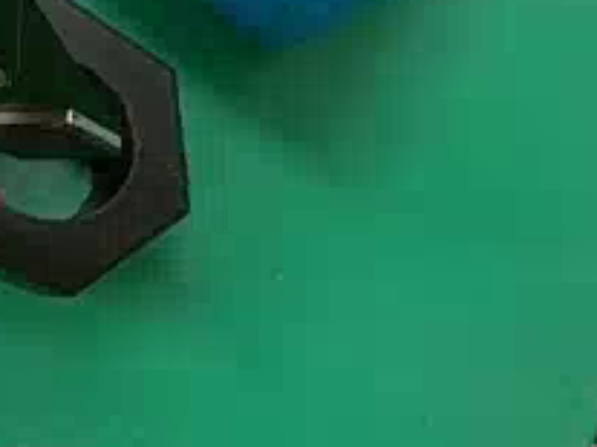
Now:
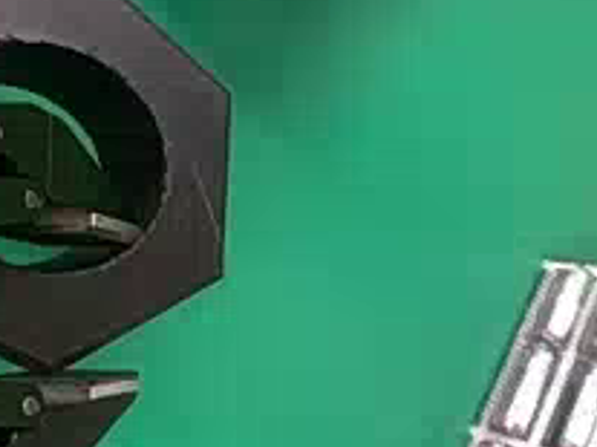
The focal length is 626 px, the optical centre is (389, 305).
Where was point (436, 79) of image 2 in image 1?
[498, 103]
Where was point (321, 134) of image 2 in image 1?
[385, 179]
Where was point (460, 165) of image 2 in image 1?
[536, 184]
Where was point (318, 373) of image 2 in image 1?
[414, 410]
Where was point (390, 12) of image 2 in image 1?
[439, 50]
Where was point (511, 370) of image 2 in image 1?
out of view
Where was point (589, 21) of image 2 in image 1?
out of view
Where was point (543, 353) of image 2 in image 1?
out of view
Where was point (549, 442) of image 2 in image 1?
out of view
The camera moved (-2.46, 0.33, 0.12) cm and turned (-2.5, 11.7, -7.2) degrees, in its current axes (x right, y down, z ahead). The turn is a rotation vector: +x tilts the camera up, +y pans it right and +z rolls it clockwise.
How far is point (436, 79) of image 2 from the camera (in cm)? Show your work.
Match in image 1: (498, 103)
Lens distortion: small
Without the rotation = (498, 103) rotated by (2.5, -11.7, 7.2) degrees = (396, 84)
Parallax in x = 396 - 436 = -40 px
Pixels from centre = 396 - 389 = 7 px
Depth = (focal length · move right - pixels from centre · move ahead) / parallax = (626 · (-2.46) - 7 · 0.12) / (-40) = (-1539.96 - 0.84) / (-40) = -1540.8 / (-40) = 38.5 cm
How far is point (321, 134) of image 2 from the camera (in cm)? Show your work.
Match in image 1: (385, 179)
Lens distortion: small
Without the rotation = (385, 179) rotated by (2.5, -11.7, 7.2) degrees = (273, 140)
Parallax in x = 273 - 321 = -48 px
Pixels from centre = 273 - 389 = -116 px
Depth = (focal length · move right - pixels from centre · move ahead) / parallax = (626 · (-2.46) - (-116) · 0.12) / (-48) = (-1539.96 - (-13.92)) / (-48) = -1526.04 / (-48) = 31.8 cm
